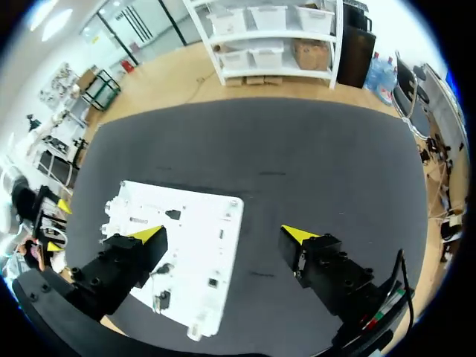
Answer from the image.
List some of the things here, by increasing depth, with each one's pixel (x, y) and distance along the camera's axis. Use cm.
white plastic panel: [203, 229], 23.7 cm
white plastic bin: [268, 53], 97.8 cm
white storage shelf: [290, 67], 108.2 cm
white plastic bin: [236, 59], 110.9 cm
brown cardboard box: [268, 79], 122.2 cm
brown cardboard box: [257, 79], 124.8 cm
brown cardboard box: [236, 81], 131.9 cm
red object: [129, 68], 221.5 cm

